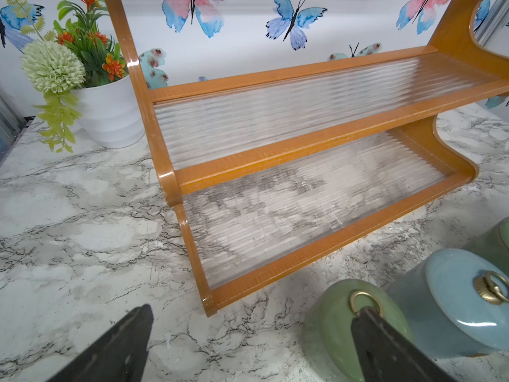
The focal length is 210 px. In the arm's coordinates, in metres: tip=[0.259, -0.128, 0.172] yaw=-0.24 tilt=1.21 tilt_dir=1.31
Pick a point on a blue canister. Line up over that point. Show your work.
Blue canister: at (464, 308)
Where the gripper would land: (240, 364)
Gap right in the image ≈ 0.176 m
Gap up in the image ≈ 0.025 m
Image right, in the arm's axes = (cos(yaw), sin(yaw)) = (cos(-0.24), sin(-0.24)) = (0.971, -0.238)
Image up, in the arm's axes = (-sin(yaw), cos(yaw)) = (0.238, 0.971)
Move = gap right * image right + gap up * image up = 0.176 * (0.971, -0.238) + 0.025 * (0.238, 0.971) = (0.177, -0.018) m
Target = tip + move = (0.259, -0.128) + (0.177, -0.018) = (0.436, -0.146) m
Distance to move = sqrt(0.177^2 + (-0.018)^2) = 0.178 m
Lined up already (within 0.02 m)? 0.178 >= 0.02, so no
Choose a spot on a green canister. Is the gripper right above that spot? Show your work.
Green canister: at (327, 341)
Where the gripper would land: (240, 364)
Gap right in the image ≈ 0.066 m
Gap up in the image ≈ 0.006 m
Image right, in the arm's axes = (cos(yaw), sin(yaw)) = (cos(-0.24), sin(-0.24)) = (0.971, -0.238)
Image up, in the arm's axes = (-sin(yaw), cos(yaw)) = (0.238, 0.971)
Move = gap right * image right + gap up * image up = 0.066 * (0.971, -0.238) + 0.006 * (0.238, 0.971) = (0.066, -0.010) m
Target = tip + move = (0.259, -0.128) + (0.066, -0.010) = (0.325, -0.138) m
Distance to move = sqrt(0.066^2 + (-0.010)^2) = 0.067 m
Lined up (within 0.02 m)? 0.067 >= 0.02, so no
